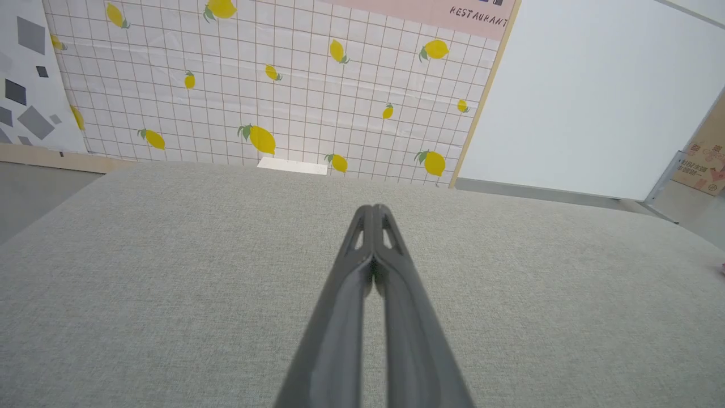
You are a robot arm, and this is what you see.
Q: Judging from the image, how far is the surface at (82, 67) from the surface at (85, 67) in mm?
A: 9 millimeters
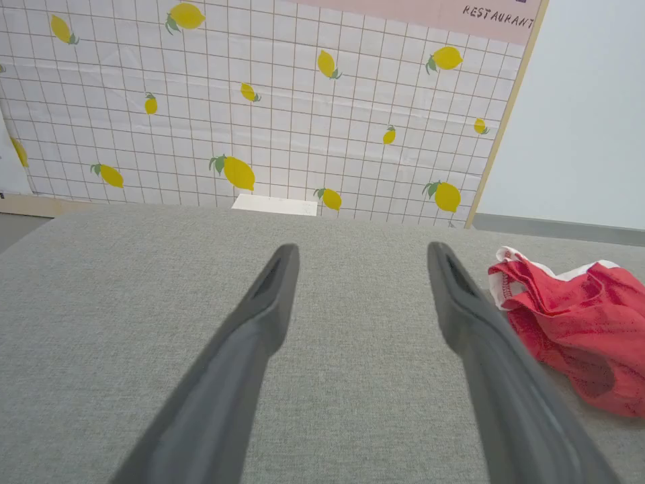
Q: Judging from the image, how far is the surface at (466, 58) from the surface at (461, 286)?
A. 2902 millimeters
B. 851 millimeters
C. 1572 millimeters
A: B
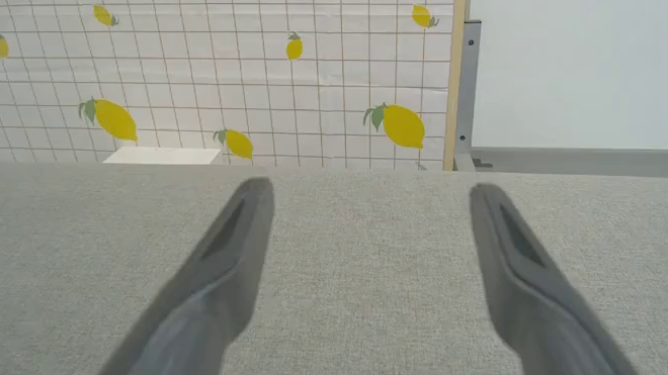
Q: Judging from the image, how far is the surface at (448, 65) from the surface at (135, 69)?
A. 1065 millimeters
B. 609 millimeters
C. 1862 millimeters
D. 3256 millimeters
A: B
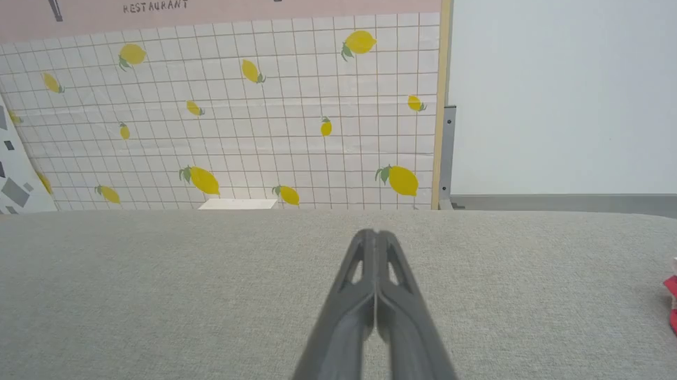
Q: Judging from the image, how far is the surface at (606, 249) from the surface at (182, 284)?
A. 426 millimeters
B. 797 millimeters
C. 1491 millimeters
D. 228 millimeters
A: A
